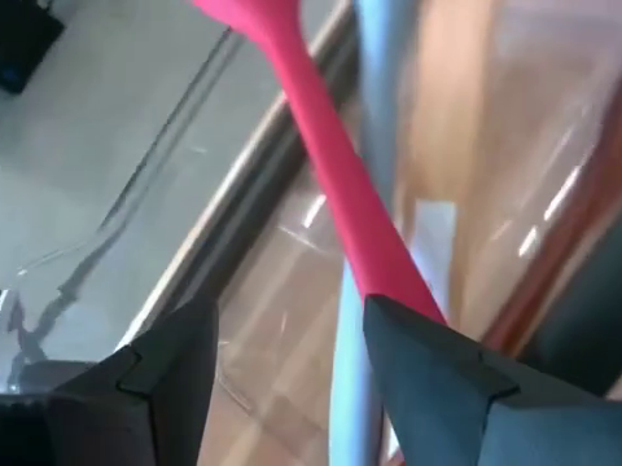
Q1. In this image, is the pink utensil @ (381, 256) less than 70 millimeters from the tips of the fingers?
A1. Yes.

